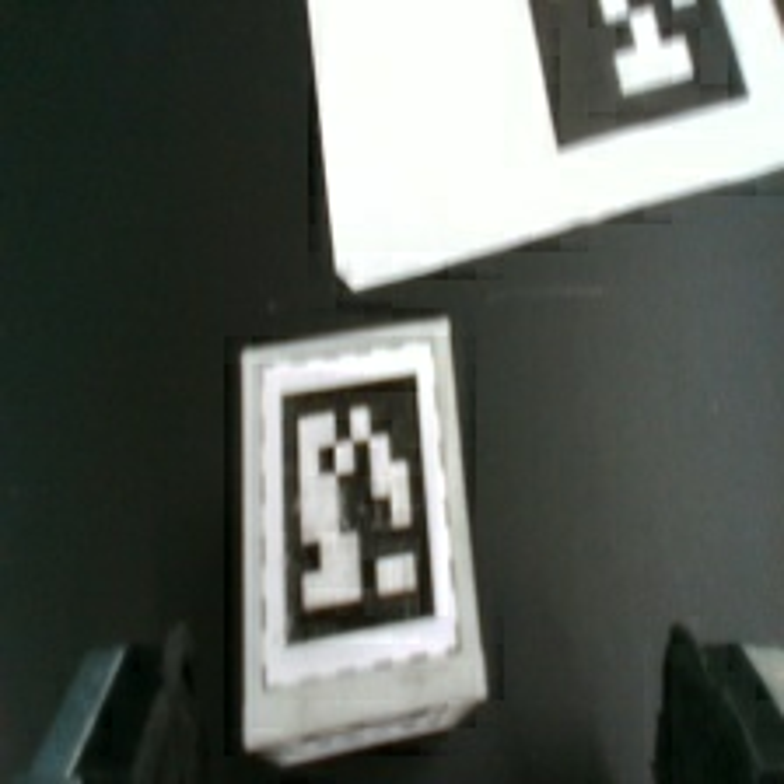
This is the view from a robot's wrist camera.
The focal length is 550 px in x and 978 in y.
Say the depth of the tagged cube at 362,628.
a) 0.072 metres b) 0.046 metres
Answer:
a)
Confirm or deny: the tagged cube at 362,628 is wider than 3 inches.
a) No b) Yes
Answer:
a)
